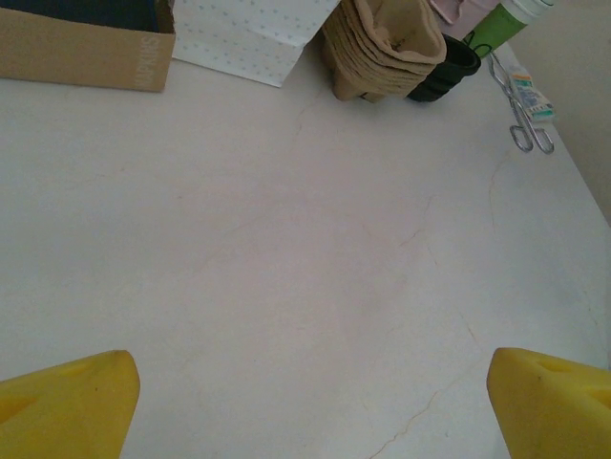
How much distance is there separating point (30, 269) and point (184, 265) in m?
0.087

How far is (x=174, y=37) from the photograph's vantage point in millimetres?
255

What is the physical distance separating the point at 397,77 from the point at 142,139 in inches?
9.32

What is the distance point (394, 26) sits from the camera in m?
0.401

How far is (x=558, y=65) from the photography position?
713 millimetres

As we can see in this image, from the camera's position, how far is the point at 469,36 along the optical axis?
1.787 ft

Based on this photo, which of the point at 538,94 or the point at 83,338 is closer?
the point at 83,338

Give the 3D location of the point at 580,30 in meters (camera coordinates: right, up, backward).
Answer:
(0.503, 0.363, -0.681)

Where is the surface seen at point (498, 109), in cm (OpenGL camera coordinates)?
(30.2, 18.7, -58.4)

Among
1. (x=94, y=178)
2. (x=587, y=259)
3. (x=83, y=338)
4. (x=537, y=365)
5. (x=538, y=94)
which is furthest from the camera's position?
(x=538, y=94)

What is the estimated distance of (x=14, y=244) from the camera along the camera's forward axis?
21.4cm

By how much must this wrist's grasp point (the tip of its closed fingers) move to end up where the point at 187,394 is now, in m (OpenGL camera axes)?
(-0.074, -0.066, -0.133)

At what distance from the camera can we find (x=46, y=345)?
20.3cm

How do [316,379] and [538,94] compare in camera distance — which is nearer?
[316,379]

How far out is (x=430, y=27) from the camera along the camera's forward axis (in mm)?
375

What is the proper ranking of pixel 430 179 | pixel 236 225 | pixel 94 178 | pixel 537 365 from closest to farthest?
pixel 537 365 → pixel 94 178 → pixel 236 225 → pixel 430 179

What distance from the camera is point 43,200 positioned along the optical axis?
0.755ft

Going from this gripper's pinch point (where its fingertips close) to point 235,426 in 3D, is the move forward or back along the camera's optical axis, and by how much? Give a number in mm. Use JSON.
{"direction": "forward", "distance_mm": 139}

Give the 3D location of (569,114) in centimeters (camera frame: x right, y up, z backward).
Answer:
(50.0, 21.7, -70.5)

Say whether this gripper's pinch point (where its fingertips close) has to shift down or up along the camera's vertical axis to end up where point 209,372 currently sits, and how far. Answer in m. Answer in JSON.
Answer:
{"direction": "down", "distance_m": 0.056}

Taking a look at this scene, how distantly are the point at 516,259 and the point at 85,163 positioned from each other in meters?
0.456

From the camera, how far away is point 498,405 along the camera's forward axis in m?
0.090

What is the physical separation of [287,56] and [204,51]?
0.071 m

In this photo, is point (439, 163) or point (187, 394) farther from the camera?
point (439, 163)

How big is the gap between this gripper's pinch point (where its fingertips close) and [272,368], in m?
0.177

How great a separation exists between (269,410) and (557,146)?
2.140 ft
